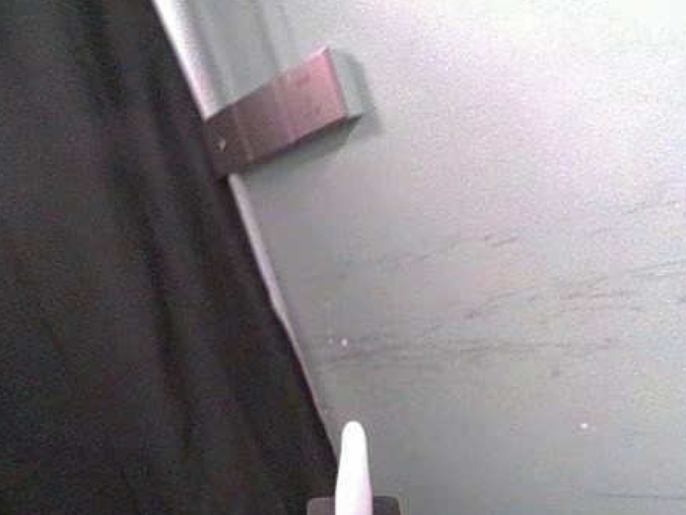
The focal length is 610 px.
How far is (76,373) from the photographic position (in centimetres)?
83.4

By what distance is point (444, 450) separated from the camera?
0.854 meters

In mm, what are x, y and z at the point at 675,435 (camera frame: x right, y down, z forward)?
(360, 193, 665)

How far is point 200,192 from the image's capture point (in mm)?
923

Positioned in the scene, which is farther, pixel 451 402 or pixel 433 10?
pixel 451 402

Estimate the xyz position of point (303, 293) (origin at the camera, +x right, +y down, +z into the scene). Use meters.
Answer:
(-0.061, 0.055, 0.939)

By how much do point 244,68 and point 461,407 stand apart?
56.3 cm

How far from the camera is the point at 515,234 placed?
0.715m

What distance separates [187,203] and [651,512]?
0.734m

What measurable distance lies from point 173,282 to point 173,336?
82 mm

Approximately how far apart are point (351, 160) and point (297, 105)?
0.327 feet

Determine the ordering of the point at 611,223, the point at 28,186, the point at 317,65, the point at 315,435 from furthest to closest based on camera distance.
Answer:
the point at 315,435 → the point at 28,186 → the point at 317,65 → the point at 611,223

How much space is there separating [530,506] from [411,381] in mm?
223

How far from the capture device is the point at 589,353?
700mm

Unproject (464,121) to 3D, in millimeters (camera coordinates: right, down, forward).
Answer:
(138, -156, 716)

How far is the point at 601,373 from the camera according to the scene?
0.696 meters

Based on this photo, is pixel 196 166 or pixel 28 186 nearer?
pixel 28 186

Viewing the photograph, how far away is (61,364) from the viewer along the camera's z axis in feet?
2.703

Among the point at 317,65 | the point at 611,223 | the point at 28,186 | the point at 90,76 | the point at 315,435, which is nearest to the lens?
the point at 611,223

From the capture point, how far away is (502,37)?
0.666 metres

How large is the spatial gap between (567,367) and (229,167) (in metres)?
0.542

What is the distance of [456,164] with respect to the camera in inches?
28.91

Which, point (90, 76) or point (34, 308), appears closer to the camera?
point (34, 308)
